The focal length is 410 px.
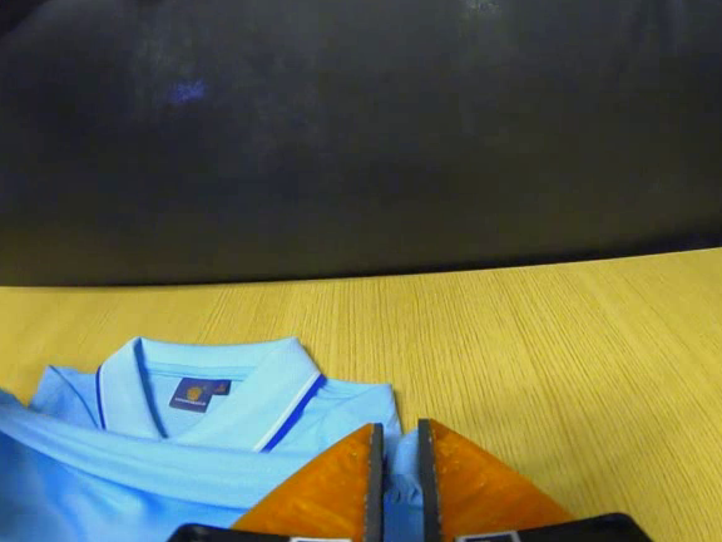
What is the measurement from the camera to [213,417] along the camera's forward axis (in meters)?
0.225

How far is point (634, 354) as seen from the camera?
226 millimetres

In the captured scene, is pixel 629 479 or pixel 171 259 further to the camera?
pixel 171 259

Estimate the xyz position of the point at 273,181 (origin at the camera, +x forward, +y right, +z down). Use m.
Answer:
(0.291, -0.067, -0.076)

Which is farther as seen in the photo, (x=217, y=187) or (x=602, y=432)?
(x=217, y=187)

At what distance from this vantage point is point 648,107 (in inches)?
10.07

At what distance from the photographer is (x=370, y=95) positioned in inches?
10.07

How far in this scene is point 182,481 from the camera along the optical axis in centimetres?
17.1

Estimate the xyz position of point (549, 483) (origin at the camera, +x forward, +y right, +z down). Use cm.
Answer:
(16.1, 9.3, 12.6)

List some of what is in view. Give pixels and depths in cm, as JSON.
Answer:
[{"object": "table", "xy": [624, 382], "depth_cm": 20.8}]

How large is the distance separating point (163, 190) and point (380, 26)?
0.215 metres

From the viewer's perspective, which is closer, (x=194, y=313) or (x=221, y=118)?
(x=221, y=118)

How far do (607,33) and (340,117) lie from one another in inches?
9.21

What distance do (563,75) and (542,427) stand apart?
28.2 cm

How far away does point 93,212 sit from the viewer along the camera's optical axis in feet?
0.966

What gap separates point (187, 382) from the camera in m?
0.261

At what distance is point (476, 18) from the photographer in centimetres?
22.2

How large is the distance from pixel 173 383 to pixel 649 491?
12.34 inches
